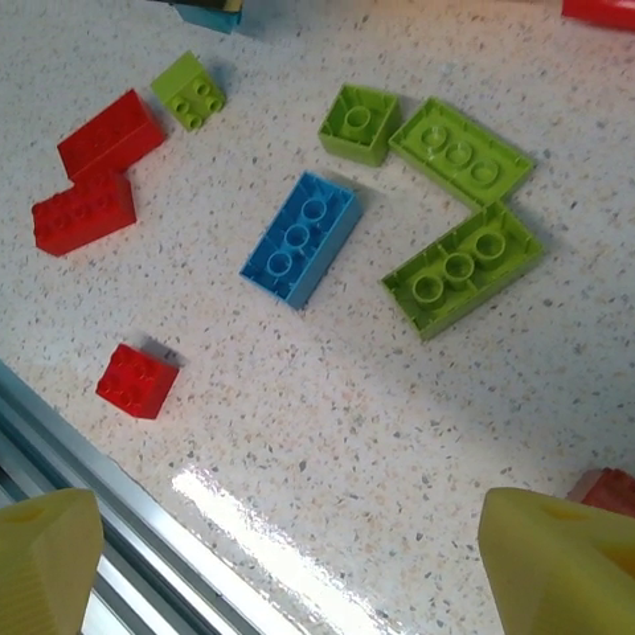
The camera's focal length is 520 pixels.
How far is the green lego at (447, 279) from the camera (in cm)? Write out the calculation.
Actual size ≈ 6.2 cm
Endpoints: (404, 310), (522, 227)
Size in the image = √((522 − 404)² + (310 − 227)²) = 144 px
Depth = focal length × actual size ÷ size in the image = 520 × 6.2 ÷ 144 = 22.4 cm
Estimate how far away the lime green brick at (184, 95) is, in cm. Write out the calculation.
Actual size ≈ 3.1 cm
Endpoints: (168, 109), (209, 75)
Size in the image = √((209 − 168)² + (109 − 75)²) = 53 px
Depth = focal length × actual size ÷ size in the image = 520 × 3.1 ÷ 53 = 30.4 cm
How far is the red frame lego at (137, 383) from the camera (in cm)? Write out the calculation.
Actual size ≈ 3.6 cm
Endpoints: (107, 368), (166, 397)
Size in the image = √((166 − 107)² + (397 − 368)²) = 66 px
Depth = focal length × actual size ÷ size in the image = 520 × 3.6 ÷ 66 = 28.4 cm
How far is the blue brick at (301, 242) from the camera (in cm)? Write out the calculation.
Actual size ≈ 6.4 cm
Endpoints: (270, 293), (337, 185)
Size in the image = √((337 − 270)² + (293 − 185)²) = 127 px
Depth = focal length × actual size ÷ size in the image = 520 × 6.4 ÷ 127 = 26.2 cm
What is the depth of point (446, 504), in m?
0.228
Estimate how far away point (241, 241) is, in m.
0.296
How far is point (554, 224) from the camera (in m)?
0.240
